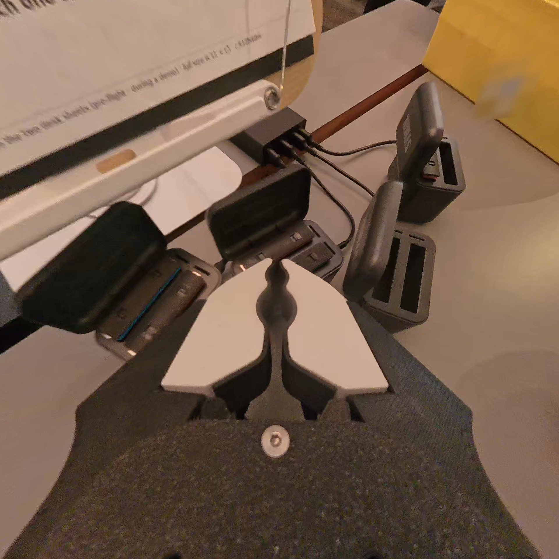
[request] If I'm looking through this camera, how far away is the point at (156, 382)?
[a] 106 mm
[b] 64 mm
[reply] b
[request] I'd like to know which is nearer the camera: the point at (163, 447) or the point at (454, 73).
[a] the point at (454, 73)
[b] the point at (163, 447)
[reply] b
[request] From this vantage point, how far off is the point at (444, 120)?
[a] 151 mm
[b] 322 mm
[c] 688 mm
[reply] b
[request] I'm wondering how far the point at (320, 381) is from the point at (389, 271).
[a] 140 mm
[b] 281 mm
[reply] a
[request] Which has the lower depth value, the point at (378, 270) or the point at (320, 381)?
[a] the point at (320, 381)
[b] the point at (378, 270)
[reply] a
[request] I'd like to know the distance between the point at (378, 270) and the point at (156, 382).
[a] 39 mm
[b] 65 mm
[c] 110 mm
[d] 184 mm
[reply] c
